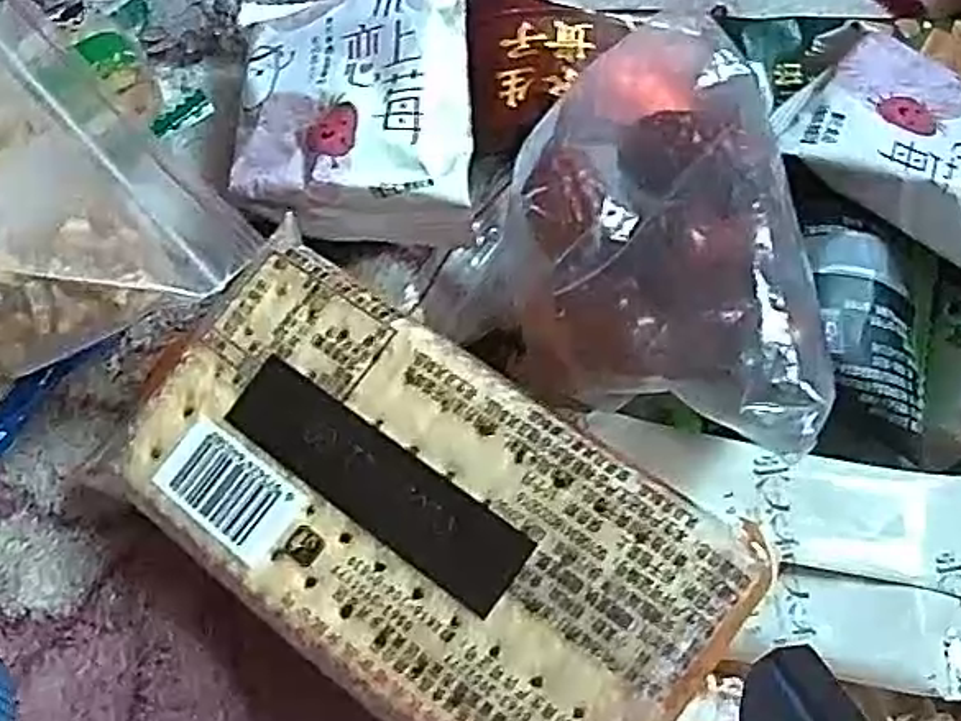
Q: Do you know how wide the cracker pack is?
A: 5.6 cm
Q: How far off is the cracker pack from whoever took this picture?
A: 16.2 cm
